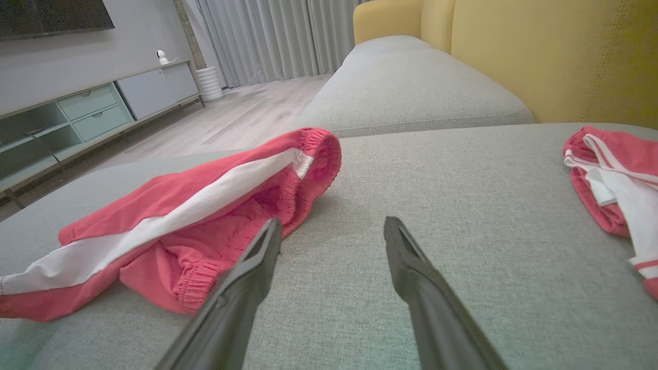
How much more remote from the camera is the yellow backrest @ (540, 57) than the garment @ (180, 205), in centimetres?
30.8 cm
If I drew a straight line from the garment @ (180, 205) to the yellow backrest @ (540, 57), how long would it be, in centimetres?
71.6 cm
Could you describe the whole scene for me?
A gripper's two dark fingers reach over a gray sofa seat where red and white clothing is lying, one piece on the left and another at the right edge. Behind it are a yellow backrest, gray curtains and a wood-look floor. Along the left wall is a long low cabinet with a dark screen above it.
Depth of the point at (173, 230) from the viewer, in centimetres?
18.4 cm
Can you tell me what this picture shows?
Two red and white pieces of clothing lie on a gray sofa with a yellow back, with the two dark fingers of a gripper in the foreground.
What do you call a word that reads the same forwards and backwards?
It's called a palindrome.
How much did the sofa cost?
I can't tell the sofa's price from a photo.
